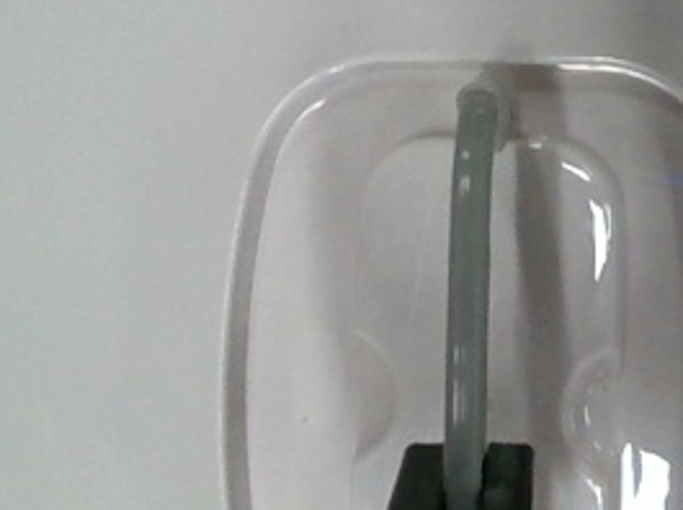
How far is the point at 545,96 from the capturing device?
0.561ft

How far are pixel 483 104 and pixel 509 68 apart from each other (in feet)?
0.069

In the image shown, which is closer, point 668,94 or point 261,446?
point 668,94

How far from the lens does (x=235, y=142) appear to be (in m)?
0.189

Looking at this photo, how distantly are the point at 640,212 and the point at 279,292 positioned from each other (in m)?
0.067

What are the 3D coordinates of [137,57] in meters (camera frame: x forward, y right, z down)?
(0.192, -0.037, -0.037)

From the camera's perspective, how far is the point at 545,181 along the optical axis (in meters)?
0.170

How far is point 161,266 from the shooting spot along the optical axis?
0.196 metres

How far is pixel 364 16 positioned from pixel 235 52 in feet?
0.082

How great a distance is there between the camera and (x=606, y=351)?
17.1 centimetres

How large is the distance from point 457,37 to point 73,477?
0.357ft

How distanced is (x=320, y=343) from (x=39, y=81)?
7.2 centimetres

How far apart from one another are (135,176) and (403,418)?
6.7 centimetres

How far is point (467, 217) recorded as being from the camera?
0.497ft

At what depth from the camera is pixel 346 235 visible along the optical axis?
0.181m

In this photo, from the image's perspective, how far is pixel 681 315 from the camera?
167mm

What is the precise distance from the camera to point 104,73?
194 millimetres

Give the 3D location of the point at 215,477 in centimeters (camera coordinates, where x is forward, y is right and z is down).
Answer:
(19.6, -2.2, 4.0)

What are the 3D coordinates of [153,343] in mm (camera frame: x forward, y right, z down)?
(197, -34, 16)
